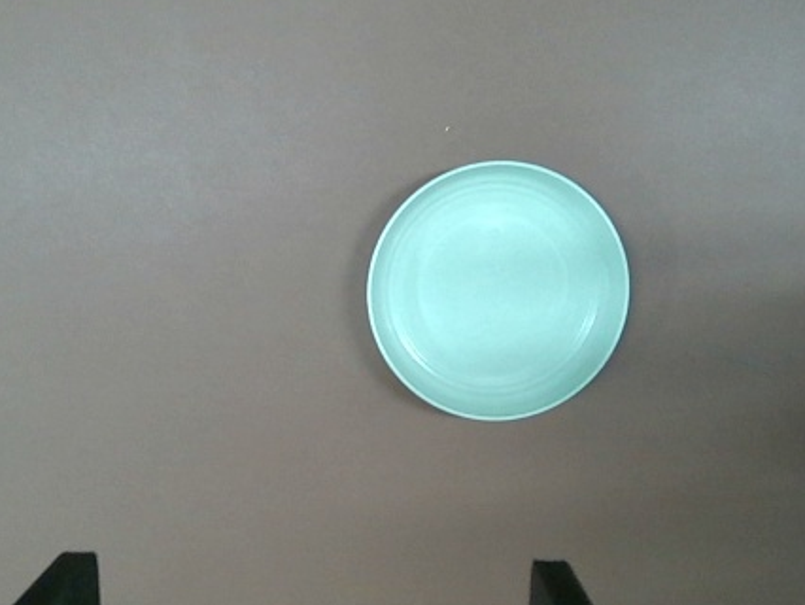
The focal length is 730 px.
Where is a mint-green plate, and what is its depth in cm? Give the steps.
Pixel: (499, 263)
Edges: (367, 290), (628, 290)
Apparent span = 628 − 367 = 261 px
Physical span ≈ 18.3 cm
Depth = focal length × physical span / apparent span = 730 × 18.3 / 261 = 51.2 cm
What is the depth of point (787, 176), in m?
0.51
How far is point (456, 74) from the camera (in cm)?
51.4
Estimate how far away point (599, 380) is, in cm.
54.1
